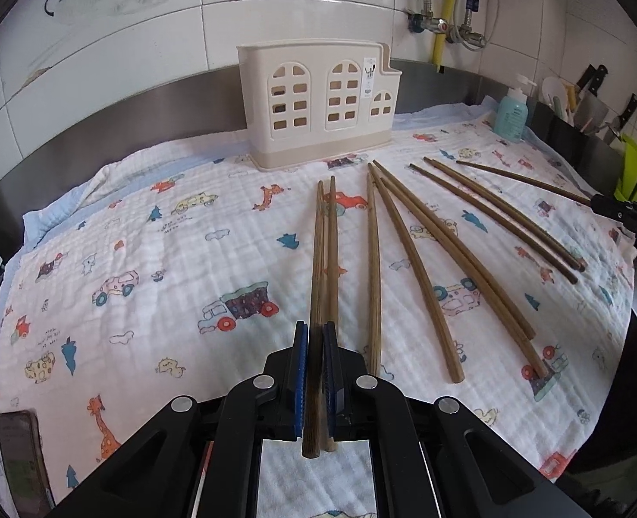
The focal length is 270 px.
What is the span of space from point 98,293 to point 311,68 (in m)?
0.282

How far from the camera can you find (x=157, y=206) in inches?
9.56

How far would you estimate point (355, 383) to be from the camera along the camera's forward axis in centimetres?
7.4

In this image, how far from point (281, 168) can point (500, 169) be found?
0.317m

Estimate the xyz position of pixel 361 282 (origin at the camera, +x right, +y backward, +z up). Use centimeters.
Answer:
(3.0, -18.0, -1.6)

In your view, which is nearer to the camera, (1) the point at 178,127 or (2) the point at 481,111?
(1) the point at 178,127

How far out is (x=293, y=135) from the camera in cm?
26.2

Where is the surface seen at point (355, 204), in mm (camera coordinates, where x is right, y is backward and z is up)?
(34, -239, 50)

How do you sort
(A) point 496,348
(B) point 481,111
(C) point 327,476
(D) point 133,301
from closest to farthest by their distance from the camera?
(C) point 327,476, (A) point 496,348, (D) point 133,301, (B) point 481,111

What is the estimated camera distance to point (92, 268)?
0.184 m

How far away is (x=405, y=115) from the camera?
441mm

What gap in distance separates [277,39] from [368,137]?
0.695ft

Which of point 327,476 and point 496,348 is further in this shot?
point 496,348

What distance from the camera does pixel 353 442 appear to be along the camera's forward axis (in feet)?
0.366

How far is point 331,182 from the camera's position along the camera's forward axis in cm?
25.8

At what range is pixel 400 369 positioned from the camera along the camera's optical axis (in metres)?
0.139

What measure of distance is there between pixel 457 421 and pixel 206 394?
0.127m

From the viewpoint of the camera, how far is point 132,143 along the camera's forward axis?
0.274 metres

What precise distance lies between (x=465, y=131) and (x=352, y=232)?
0.384 meters

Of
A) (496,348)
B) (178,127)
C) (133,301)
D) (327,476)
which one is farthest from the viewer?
(178,127)

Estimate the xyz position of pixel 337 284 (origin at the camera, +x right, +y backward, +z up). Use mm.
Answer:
(13, -176, -17)

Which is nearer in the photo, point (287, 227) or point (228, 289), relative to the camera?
point (228, 289)

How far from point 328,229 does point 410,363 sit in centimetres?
12.0
